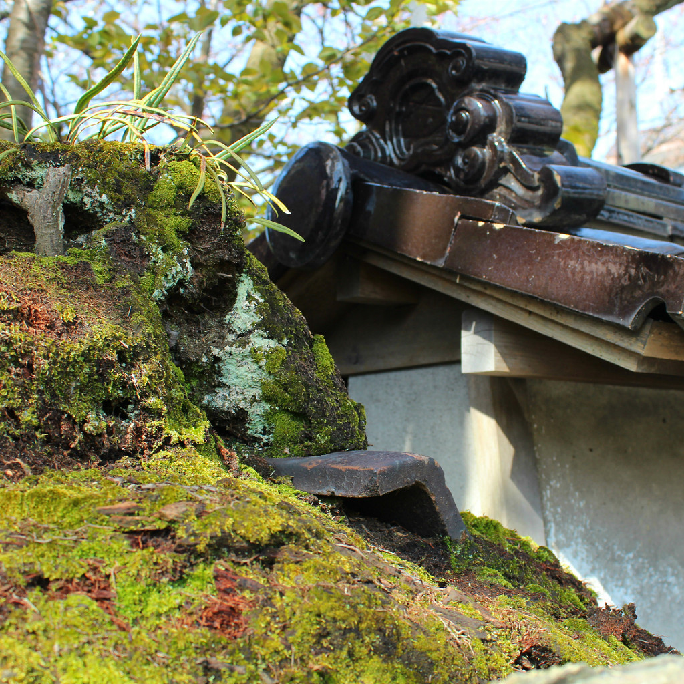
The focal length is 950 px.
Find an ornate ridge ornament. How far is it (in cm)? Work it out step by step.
Pixel: (473, 126)
Edges: (372, 67), (602, 206)
Span in the image = sqrt((602 - 372)**2 + (206 - 67)**2) = 269 px
Actual span ~ 38.0 cm
Distance from the camera = focal length * actual span / span in the image = 950 * 38.0 / 269 = 134.2 cm
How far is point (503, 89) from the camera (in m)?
1.341
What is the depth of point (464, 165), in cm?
134.1
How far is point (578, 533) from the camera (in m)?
1.509
